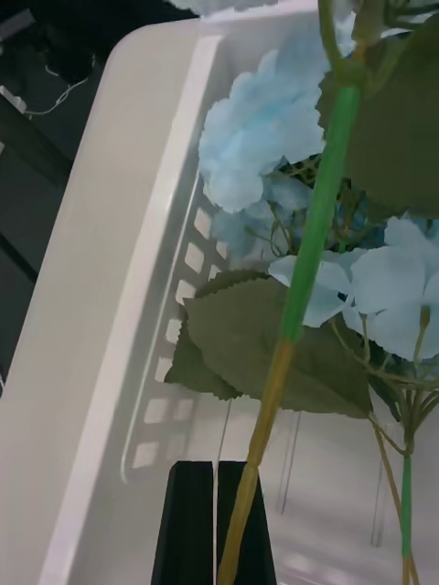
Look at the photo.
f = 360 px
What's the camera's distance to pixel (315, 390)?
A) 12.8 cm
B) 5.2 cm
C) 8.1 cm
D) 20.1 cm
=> D)
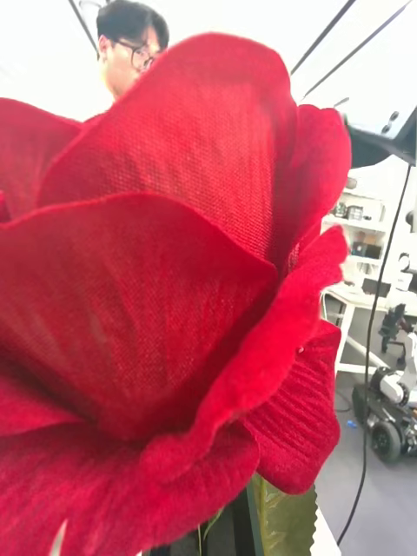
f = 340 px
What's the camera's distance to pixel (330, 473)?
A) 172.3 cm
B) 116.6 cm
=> A)
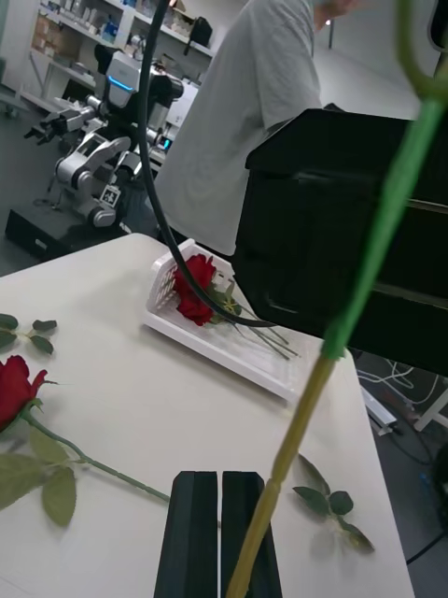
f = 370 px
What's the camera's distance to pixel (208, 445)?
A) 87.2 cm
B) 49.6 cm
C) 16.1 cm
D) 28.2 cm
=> B)
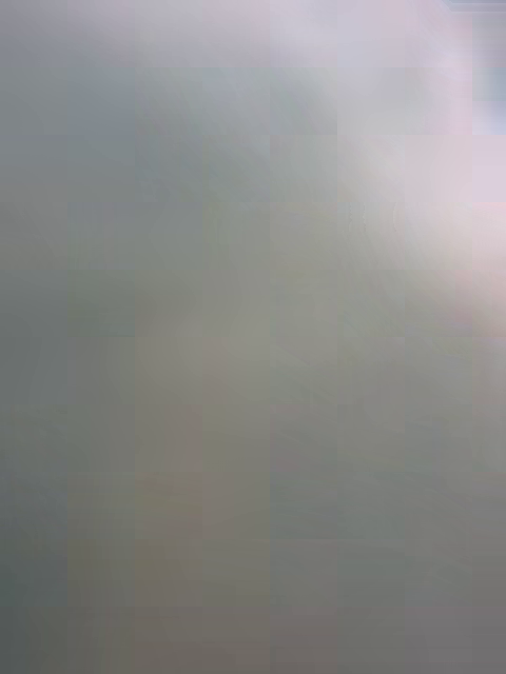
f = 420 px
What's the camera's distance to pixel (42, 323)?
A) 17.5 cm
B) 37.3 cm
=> A)
